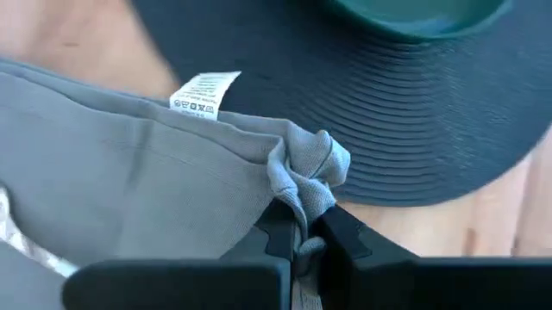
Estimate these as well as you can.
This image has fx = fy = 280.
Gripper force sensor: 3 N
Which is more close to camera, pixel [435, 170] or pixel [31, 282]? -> In this photo, of pixel [435, 170] and pixel [31, 282], the one closer to the camera is pixel [31, 282].
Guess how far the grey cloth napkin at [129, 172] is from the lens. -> The grey cloth napkin at [129, 172] has a depth from the camera of 135 mm.
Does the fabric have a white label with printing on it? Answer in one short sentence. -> Yes, a white printed label sticks out from its edge.
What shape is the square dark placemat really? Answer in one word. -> Round
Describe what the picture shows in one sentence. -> A black gripper is pinching a bunched-up piece of grey cloth over a wooden surface, near a dark placemat with a green dish on it.
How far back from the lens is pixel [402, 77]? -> The photo places pixel [402, 77] at a depth of 188 mm.
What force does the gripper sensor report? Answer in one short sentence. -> The gripper force sensor reads 3 N.
